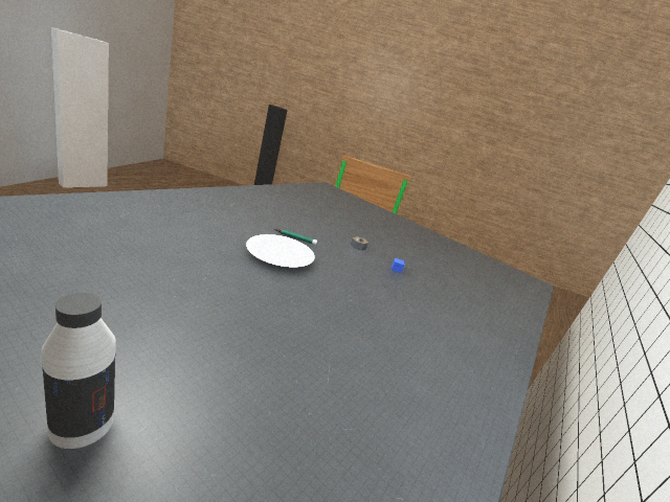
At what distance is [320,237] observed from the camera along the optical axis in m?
0.924

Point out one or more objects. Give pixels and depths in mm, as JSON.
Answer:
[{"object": "bottle", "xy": [79, 372], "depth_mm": 280}, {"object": "plate", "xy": [280, 250], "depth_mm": 781}]

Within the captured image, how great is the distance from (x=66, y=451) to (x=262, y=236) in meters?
0.536

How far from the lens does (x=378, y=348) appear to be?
1.851ft

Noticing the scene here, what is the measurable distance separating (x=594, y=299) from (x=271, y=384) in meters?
0.984

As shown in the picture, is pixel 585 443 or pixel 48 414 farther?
pixel 585 443

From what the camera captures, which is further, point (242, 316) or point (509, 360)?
point (509, 360)

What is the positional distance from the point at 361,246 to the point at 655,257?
60.6cm

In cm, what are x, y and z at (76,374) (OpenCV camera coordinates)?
(-20.8, 10.0, 28.0)

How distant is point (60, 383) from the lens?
28.0 cm

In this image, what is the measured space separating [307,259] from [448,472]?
470 mm

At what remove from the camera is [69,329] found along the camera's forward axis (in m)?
0.273

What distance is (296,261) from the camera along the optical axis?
0.748 m

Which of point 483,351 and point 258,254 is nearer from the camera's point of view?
point 483,351

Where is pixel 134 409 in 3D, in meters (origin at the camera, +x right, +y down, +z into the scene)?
(-0.208, 0.165, 0.361)

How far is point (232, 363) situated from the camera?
45.3 centimetres

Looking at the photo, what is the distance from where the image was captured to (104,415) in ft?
1.048

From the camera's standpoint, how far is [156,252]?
642 mm
